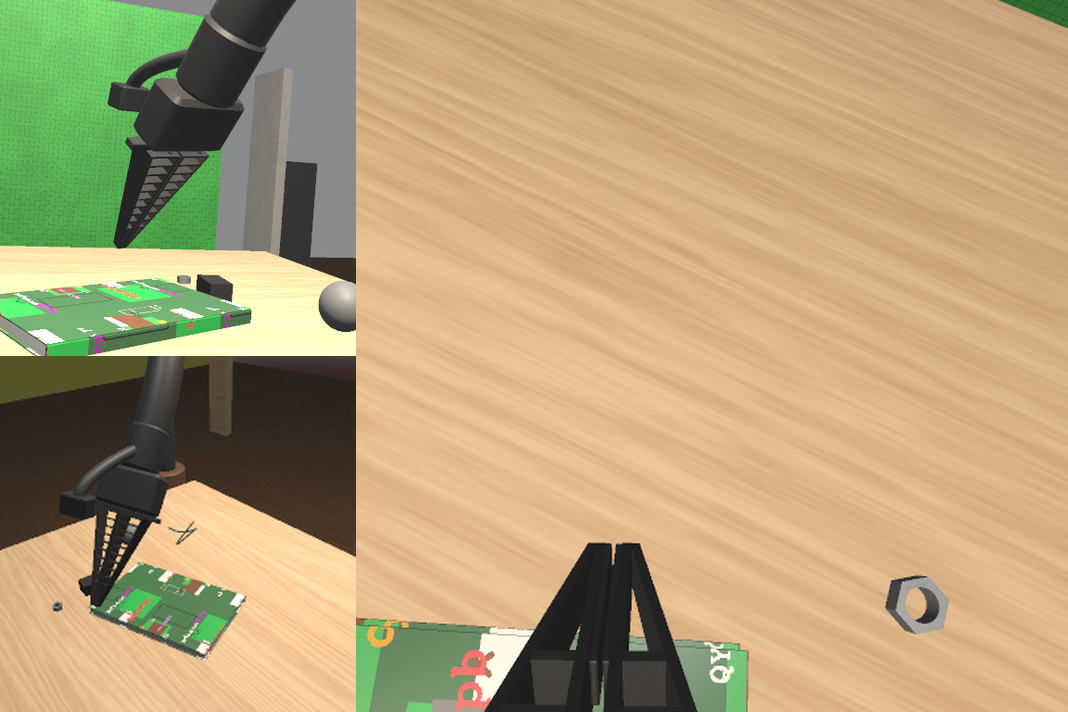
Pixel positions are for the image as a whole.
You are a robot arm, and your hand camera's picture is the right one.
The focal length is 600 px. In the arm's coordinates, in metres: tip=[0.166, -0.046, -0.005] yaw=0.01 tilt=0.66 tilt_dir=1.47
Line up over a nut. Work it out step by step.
Nut: at (932, 607)
Going straight down, the gripper lands at: (614, 556)
Error right in the picture ~ 0.085 m
Error up in the picture ~ -0.012 m
Picture right, in the arm's axes = (cos(yaw), sin(yaw)) = (cos(0.01), sin(0.01)) = (1.000, 0.010)
Picture up, in the arm's axes = (-sin(yaw), cos(yaw)) = (-0.010, 1.000)
Move = error right * picture right + error up * picture up = 0.085 * (1.000, 0.010) + (-0.012) * (-0.010, 1.000) = (0.085, -0.011) m
Target = tip + move = (0.166, -0.046) + (0.085, -0.011) = (0.251, -0.057) m
Distance to move = sqrt(0.085**2 + (-0.011)**2) = 0.086 m
Already lined up (within 0.02 m)? 0.086 >= 0.02, so no
